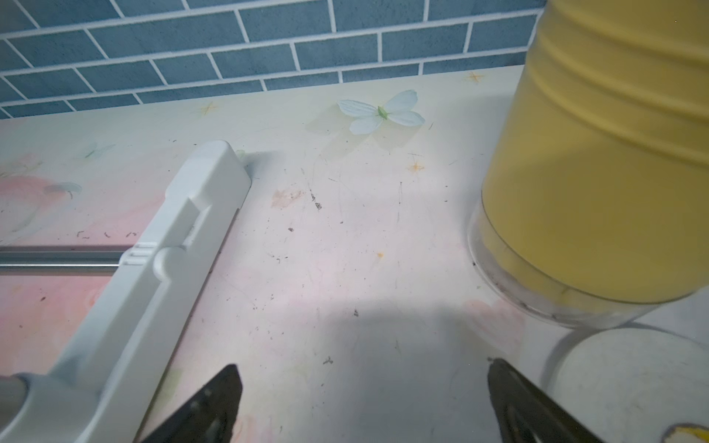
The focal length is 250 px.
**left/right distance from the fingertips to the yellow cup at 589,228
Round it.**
Right 9 cm

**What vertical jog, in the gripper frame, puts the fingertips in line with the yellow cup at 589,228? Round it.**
Up 5 cm

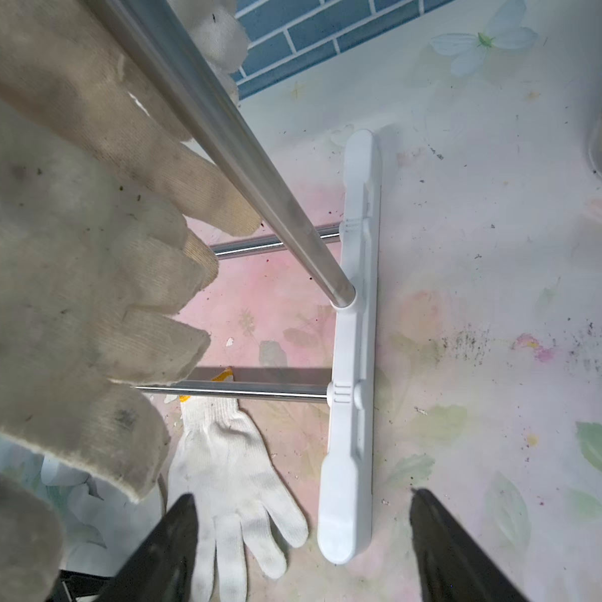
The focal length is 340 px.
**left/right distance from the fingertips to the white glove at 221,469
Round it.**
Left 8 cm

